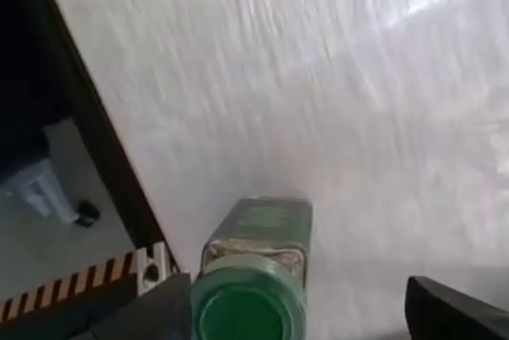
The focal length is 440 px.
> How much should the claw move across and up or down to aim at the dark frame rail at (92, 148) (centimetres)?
left: 11 centimeters / up: 0 centimeters
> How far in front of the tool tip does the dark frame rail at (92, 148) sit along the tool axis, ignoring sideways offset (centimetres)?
about 16 centimeters
